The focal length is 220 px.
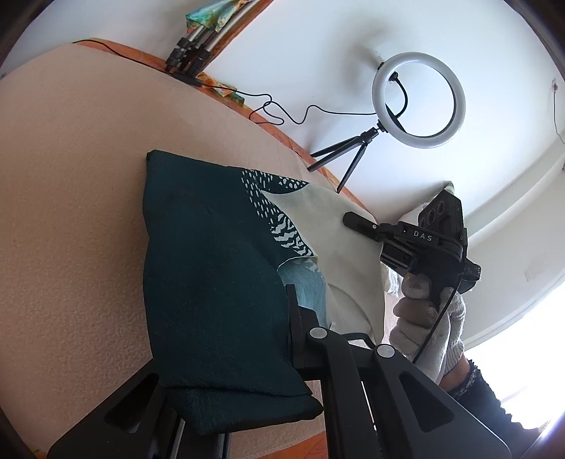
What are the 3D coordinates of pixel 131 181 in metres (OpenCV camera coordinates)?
(-0.132, -0.048, 0.159)

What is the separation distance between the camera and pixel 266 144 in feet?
1.306

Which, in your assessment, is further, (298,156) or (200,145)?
(298,156)

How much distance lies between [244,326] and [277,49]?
512 mm

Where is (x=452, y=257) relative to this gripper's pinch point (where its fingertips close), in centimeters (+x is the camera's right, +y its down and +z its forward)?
(17.8, -1.2, 3.8)

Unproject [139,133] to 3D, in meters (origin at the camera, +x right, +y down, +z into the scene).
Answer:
(-0.155, -0.113, 0.188)

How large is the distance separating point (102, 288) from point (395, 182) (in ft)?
2.893

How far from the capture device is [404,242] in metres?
0.209

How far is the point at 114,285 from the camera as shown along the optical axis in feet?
0.374

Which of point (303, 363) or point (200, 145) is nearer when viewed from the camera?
point (303, 363)

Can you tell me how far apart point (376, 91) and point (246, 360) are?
53.3cm

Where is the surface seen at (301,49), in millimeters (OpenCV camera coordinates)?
(51, -407, 347)

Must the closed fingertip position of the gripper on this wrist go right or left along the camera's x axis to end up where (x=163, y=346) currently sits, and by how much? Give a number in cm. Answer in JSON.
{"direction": "left", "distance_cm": 4.4}

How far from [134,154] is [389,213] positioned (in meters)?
0.980

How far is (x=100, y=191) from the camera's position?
0.132 meters

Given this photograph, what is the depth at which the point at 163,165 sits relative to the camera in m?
0.172

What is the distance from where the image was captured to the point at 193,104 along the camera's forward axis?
0.292 meters

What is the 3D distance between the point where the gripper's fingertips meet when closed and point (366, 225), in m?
0.153

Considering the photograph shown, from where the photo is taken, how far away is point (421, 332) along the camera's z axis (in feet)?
0.601

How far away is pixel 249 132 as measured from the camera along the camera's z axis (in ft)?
1.227

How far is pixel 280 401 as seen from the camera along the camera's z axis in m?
0.057

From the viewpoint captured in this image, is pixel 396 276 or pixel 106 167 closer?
pixel 106 167

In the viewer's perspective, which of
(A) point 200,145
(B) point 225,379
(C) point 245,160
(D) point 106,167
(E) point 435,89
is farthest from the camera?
(E) point 435,89

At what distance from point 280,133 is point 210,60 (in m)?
0.259

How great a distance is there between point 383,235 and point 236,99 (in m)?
0.418

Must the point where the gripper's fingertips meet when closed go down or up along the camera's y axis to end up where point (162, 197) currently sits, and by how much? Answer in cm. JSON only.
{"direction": "up", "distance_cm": 6.4}

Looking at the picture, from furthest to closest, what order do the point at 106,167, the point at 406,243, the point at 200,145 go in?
the point at 200,145
the point at 406,243
the point at 106,167
